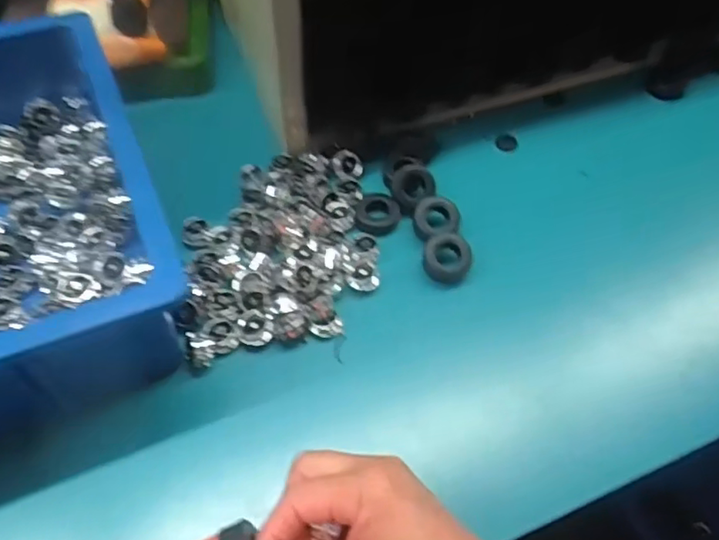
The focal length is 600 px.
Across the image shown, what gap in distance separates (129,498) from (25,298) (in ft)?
0.549

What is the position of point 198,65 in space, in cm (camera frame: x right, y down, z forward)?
(-16.6, -21.0, 61.0)

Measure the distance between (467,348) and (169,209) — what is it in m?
0.332

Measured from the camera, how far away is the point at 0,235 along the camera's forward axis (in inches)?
18.07

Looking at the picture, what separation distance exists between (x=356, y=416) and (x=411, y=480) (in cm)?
17.4

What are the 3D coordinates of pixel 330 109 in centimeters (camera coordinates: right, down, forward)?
(-3.1, -17.1, 63.4)

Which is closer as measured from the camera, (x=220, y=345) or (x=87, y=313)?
(x=87, y=313)

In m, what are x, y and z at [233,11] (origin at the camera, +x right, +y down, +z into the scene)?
(-0.145, -0.298, 0.687)

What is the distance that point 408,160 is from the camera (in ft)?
1.849

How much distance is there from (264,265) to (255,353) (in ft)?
0.232

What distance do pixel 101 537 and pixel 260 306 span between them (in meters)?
0.183

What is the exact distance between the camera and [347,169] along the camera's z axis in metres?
0.547

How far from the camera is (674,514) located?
1.908 ft

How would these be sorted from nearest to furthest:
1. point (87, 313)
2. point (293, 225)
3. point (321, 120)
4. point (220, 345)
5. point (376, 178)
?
point (87, 313)
point (220, 345)
point (293, 225)
point (376, 178)
point (321, 120)

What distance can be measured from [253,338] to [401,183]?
192 millimetres

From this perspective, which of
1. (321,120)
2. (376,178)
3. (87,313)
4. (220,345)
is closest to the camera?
(87,313)

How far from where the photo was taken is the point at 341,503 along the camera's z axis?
29.0cm

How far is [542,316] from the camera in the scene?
529mm

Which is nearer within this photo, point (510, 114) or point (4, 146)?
point (4, 146)

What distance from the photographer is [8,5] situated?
2.014ft

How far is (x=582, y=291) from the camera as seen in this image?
21.09 inches

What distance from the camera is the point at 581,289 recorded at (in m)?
0.536

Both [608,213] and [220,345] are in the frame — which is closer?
[220,345]
